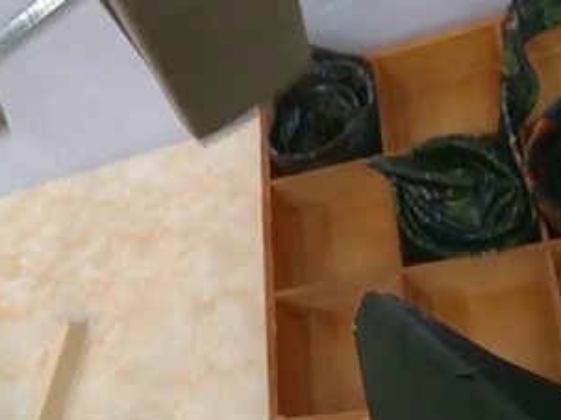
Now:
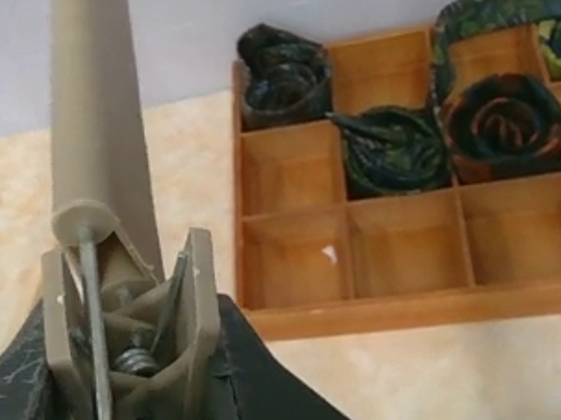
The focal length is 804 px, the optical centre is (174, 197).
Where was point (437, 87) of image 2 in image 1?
[512, 108]
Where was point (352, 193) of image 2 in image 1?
[409, 256]
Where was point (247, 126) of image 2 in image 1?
[277, 171]
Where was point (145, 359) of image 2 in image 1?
moved
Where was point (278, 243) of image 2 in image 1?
[327, 315]
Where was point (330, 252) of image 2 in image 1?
hidden
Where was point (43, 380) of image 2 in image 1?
on the gripper
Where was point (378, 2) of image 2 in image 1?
out of view
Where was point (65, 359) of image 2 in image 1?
on the gripper
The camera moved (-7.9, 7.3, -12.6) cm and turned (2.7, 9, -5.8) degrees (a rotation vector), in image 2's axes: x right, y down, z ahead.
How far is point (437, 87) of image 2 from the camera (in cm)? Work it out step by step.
In image 1: (512, 108)
Lens distortion: small
Without the rotation = (512, 108) rotated by (-2.7, -9, 5.8) degrees = (376, 176)
Parallax in y = 176 - 87 = 89 px
Pixels from centre = 176 - 197 = -21 px
Depth = (focal length × move down - pixels from centre × move ahead) / parallax = (804 × 7.3 - (-21) × (-12.6)) / 89 = (5869.2 - 264.6) / 89 = 5604.6 / 89 = 63.0 cm
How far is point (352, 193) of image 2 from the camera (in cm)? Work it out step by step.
In image 1: (409, 256)
Lens distortion: small
Without the rotation = (409, 256) rotated by (-2.7, -9, 5.8) degrees = (269, 308)
Parallax in y = 308 - 193 = 115 px
Pixels from centre = 308 - 197 = 111 px
Depth = (focal length × move down - pixels from centre × move ahead) / parallax = (804 × 7.3 - 111 × (-12.6)) / 115 = (5869.2 - (-1398.6)) / 115 = 7267.8 / 115 = 63.2 cm
